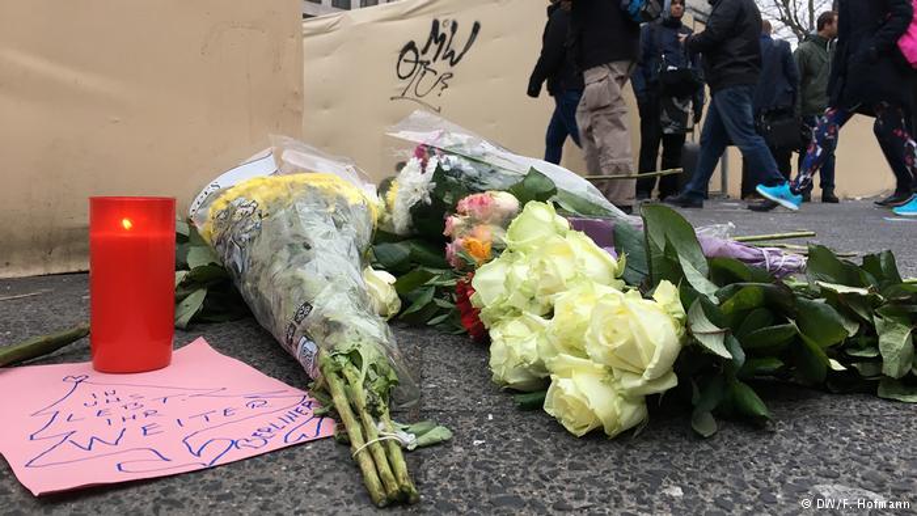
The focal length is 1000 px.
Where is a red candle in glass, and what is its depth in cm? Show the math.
Location: (131, 283)
Edge pixels: (130, 372), (132, 197)
Apparent span = √((132 − 130)² + (372 − 197)²) = 175 px
Physical span ≈ 17.4 cm
Distance = focal length × physical span ÷ apparent span = 1000 × 17.4 ÷ 175 = 99.4 cm
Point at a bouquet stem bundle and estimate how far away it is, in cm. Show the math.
Location: (368, 435)
Edge pixels: (326, 354), (401, 500)
Apparent span = √((401 − 326)² + (500 − 354)²) = 164 px
Physical span ≈ 13.0 cm
Distance = focal length × physical span ÷ apparent span = 1000 × 13.0 ÷ 164 = 79.3 cm
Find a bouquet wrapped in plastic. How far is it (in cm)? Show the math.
Location: (316, 291)
Edge pixels: (263, 168), (410, 500)
Apparent span = √((410 − 263)² + (500 − 168)²) = 363 px
Physical span ≈ 39.5 cm
Distance = focal length × physical span ÷ apparent span = 1000 × 39.5 ÷ 363 = 108.8 cm
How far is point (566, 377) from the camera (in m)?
0.87
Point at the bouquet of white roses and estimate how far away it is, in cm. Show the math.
Location: (577, 325)
Edge pixels: (506, 236), (645, 417)
Apparent span = √((645 − 506)² + (417 − 236)²) = 228 px
Physical span ≈ 20.2 cm
Distance = focal length × physical span ÷ apparent span = 1000 × 20.2 ÷ 228 = 88.6 cm
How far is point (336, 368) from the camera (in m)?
0.88
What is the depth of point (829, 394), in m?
0.99
